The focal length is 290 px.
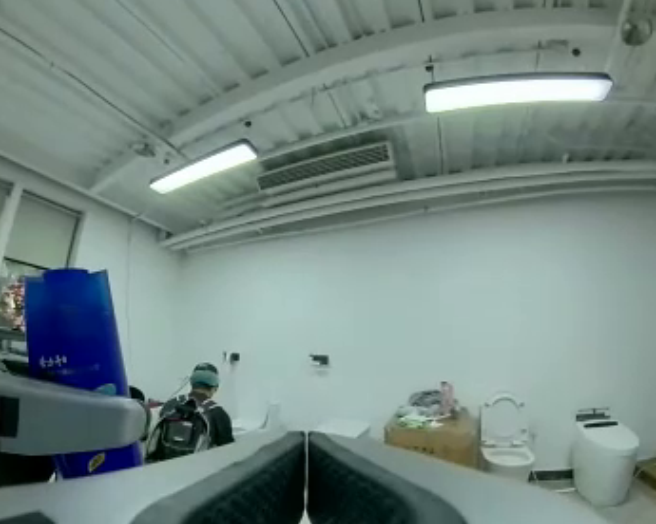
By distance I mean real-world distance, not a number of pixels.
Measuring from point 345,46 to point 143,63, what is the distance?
1.30 meters

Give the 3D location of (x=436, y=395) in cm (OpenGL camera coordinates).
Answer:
(90.6, -108.7, -214.3)

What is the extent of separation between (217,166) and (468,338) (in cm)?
252.2

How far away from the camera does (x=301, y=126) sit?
2235 millimetres

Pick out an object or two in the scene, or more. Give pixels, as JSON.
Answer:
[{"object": "toilet", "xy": [603, 458]}, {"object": "blue bottle", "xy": [75, 374]}]

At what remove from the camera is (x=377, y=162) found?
230.3cm

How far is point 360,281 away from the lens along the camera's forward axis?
9.224ft

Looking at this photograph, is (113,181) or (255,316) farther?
(255,316)

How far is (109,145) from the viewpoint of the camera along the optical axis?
2.16m

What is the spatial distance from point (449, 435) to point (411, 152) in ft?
7.54

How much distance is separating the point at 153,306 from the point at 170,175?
6.278 ft

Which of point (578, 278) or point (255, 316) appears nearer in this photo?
point (578, 278)

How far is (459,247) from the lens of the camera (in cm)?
255.2

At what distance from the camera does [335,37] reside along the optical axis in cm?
150.8

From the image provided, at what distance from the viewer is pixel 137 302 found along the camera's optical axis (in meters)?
3.10

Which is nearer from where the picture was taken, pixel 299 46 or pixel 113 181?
pixel 299 46

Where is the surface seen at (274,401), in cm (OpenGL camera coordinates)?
(-54.8, -144.6, -273.3)

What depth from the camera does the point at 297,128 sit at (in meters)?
2.25
